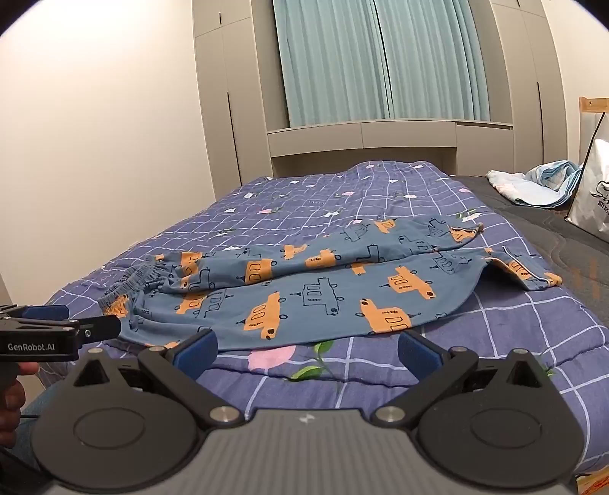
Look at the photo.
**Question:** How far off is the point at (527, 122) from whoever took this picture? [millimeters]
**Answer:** 1380 mm.

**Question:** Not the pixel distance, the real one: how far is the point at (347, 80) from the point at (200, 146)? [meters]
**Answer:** 1.353 m.

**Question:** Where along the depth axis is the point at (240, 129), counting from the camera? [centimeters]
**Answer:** 196.9 cm.

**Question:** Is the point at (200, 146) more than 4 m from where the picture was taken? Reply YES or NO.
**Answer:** NO.

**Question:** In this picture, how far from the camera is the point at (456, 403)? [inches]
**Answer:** 2.2 in.

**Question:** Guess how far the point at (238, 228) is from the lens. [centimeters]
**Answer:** 71.7 cm.

